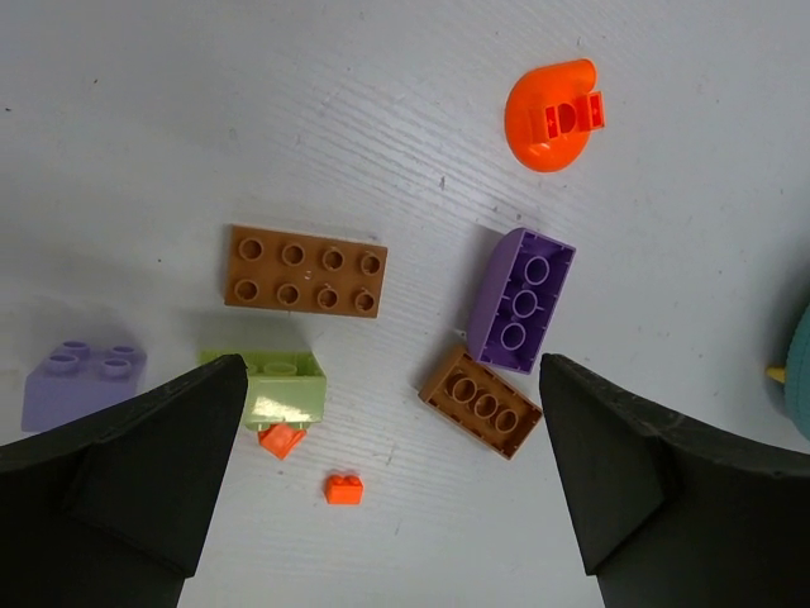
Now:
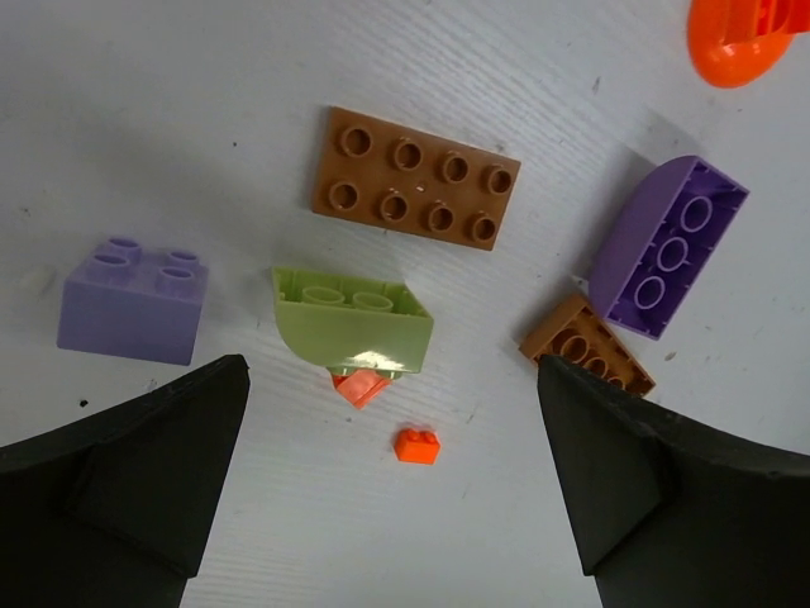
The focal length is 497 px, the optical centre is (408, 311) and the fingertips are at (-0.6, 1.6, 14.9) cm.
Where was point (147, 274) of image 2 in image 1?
[93, 366]
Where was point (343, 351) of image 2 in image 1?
[255, 410]
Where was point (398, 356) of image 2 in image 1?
[302, 409]
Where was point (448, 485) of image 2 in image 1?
[379, 523]
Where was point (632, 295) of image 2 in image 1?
[498, 340]
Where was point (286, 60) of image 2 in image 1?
[193, 195]
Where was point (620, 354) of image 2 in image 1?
[507, 389]
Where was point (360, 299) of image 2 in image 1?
[270, 368]
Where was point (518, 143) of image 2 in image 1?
[388, 233]
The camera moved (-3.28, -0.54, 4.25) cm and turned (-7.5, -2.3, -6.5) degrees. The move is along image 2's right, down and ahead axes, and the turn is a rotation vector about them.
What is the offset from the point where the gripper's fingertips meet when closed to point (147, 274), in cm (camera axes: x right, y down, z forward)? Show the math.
In image 1: (93, 366)
Lens distortion: small, but the parallax is too slight for a reliable depth
Estimated depth: about 13.2 cm
Right of the camera = (x - centre x) * depth / focal length = (147 - 408) * 13.2 / 497 = -6.9 cm
Down from the camera = (y - centre y) * depth / focal length = (274 - 311) * 13.2 / 497 = -1.0 cm
From the fingertips = (right, down, depth) - fingertips = (-6.9, -1.0, 13.2) - (-0.6, 1.6, 14.9) = (-6.3, -2.6, -1.7) cm
Would the fingertips close on that exact spot? no
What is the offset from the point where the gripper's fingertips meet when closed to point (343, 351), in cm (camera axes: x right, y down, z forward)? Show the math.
In image 1: (255, 410)
Lens distortion: small
Without the rotation = (255, 410) rotated by (7.5, 2.3, 6.5) degrees = (272, 327)
Shift in x = 272 - 343 = -71 px
Pixels from centre = 272 - 408 = -136 px
Depth = (focal length * move right - pixels from centre * move ahead) / shift = (497 * (-3.28) - (-136) * 4.25) / (-71) = (-1630.16 - (-578)) / (-71) = -1052.16 / (-71) = 14.8 cm
Right of the camera = (x - centre x) * depth / focal length = (343 - 408) * 14.8 / 497 = -1.9 cm
Down from the camera = (y - centre y) * depth / focal length = (351 - 311) * 14.8 / 497 = 1.2 cm
From the fingertips = (right, down, depth) - fingertips = (-1.9, 1.2, 14.8) - (-0.6, 1.6, 14.9) = (-1.3, -0.4, -0.1) cm
Would the fingertips close on that exact spot? yes
